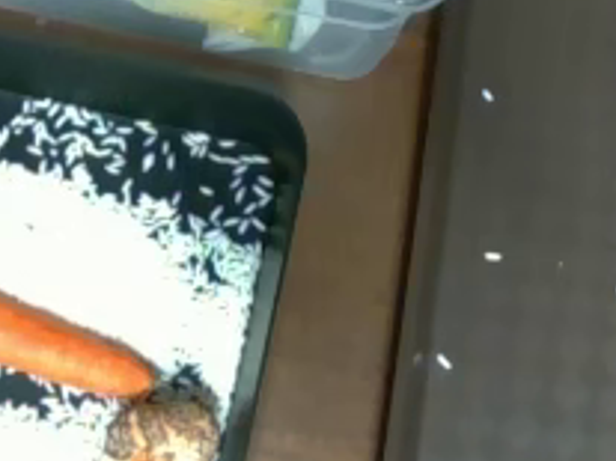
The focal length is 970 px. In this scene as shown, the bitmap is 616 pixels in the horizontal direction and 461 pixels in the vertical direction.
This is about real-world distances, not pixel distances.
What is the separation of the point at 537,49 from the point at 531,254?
3.52 inches

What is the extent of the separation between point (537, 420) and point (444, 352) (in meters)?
0.043

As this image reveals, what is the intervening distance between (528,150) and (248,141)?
116 mm

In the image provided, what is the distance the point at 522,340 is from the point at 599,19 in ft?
0.475

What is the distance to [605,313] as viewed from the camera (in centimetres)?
39.5

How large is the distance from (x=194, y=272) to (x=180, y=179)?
0.038 metres

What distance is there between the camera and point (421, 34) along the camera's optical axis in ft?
1.359

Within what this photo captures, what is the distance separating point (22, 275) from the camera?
373 mm

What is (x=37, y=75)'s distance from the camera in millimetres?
377

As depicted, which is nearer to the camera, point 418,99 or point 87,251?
point 87,251

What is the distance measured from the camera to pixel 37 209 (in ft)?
1.246

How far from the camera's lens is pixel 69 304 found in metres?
0.372

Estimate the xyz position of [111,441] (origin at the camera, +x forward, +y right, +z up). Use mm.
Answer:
(349, -71, -75)

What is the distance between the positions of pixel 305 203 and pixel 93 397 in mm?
112

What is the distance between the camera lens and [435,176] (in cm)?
39.9

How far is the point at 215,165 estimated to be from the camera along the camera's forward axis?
39.1 cm

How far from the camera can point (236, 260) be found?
0.382 metres

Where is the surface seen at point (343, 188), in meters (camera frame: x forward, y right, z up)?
(0.397, 0.014, 0.017)

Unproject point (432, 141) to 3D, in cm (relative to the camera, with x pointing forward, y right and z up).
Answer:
(40.0, 5.0, 3.7)
